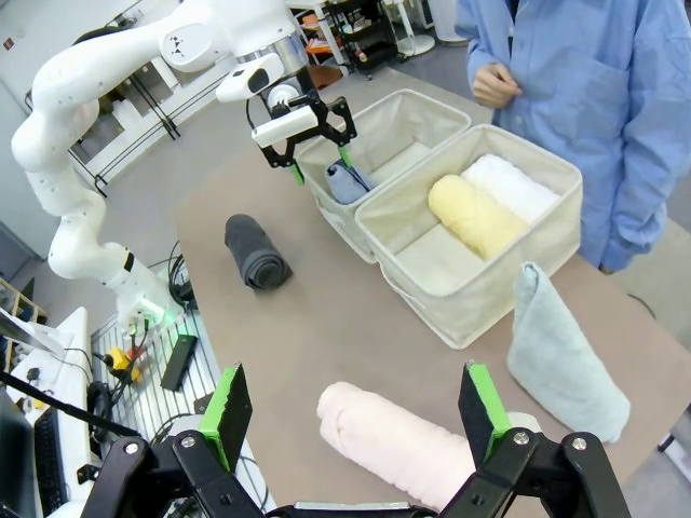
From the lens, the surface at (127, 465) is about 7.9 centimeters away.
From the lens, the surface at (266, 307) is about 72.3 centimeters away.
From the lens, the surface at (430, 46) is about 292.3 centimeters away.
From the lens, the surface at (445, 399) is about 50.7 centimeters away.
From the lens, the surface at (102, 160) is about 370.1 centimeters away.
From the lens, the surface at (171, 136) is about 380.2 centimeters away.
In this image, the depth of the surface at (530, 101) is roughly 57.0 centimeters.
